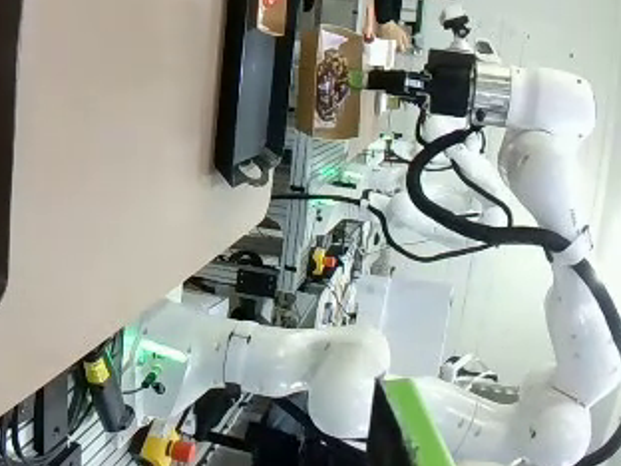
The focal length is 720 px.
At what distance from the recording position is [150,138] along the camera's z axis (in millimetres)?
691

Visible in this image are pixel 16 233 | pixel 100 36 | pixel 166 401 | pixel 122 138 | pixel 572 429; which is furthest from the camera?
pixel 166 401

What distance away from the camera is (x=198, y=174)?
841 mm

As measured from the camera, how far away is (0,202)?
1.358 ft

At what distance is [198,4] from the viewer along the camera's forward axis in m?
0.753

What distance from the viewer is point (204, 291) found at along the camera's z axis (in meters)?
2.798

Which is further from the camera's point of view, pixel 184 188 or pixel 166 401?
pixel 166 401

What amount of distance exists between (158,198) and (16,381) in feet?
0.909

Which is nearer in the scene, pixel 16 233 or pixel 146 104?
pixel 16 233

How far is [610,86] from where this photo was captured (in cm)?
465.7

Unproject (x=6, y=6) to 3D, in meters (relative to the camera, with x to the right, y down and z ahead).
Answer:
(-0.178, -0.134, 0.385)

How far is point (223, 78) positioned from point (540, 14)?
4297mm

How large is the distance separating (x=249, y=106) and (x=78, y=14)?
487 mm

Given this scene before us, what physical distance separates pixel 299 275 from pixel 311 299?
115 millimetres

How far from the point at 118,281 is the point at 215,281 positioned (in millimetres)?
2217

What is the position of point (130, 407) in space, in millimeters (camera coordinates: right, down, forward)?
(-268, 270, 1057)

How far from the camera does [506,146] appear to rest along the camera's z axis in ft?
3.228

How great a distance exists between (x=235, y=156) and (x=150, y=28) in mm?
343

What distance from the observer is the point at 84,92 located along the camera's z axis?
1.782ft

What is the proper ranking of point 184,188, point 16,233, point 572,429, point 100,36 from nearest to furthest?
point 16,233 < point 100,36 < point 184,188 < point 572,429

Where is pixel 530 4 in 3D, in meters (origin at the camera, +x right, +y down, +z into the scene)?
(1.539, -1.504, 4.602)

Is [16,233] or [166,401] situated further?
[166,401]

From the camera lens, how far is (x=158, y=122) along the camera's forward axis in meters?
0.699
